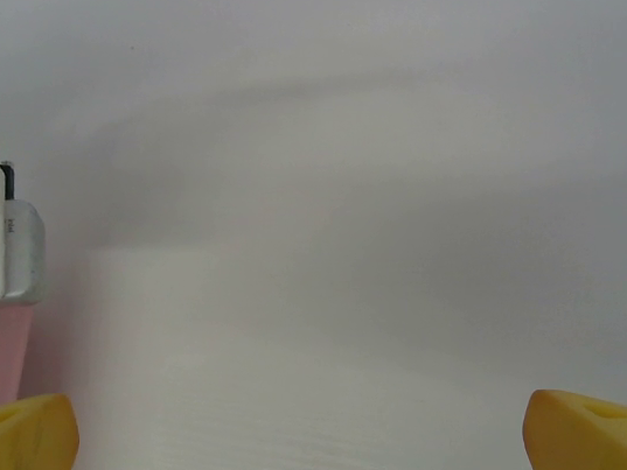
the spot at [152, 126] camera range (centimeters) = 32
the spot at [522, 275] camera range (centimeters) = 22
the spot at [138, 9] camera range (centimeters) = 38
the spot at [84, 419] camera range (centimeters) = 25
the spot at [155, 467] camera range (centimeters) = 23
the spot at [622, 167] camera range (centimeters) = 23
